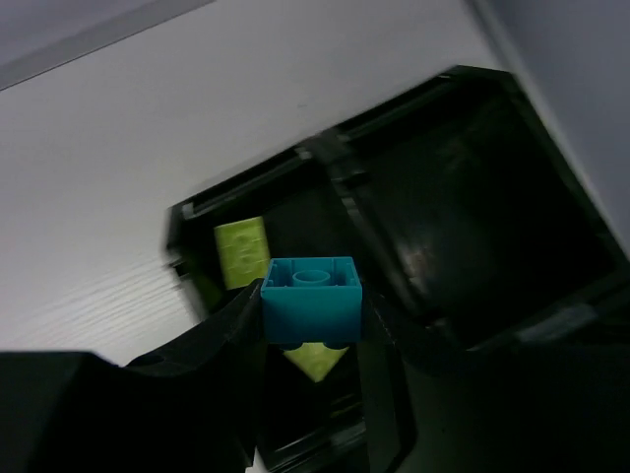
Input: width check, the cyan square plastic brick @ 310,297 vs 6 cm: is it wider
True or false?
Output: false
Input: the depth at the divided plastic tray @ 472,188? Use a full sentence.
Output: Seen from the camera, the divided plastic tray @ 472,188 lies at a depth of 30.5 cm.
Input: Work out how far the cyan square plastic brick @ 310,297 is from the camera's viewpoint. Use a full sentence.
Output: Measured from the camera, the cyan square plastic brick @ 310,297 is 12.4 cm away.
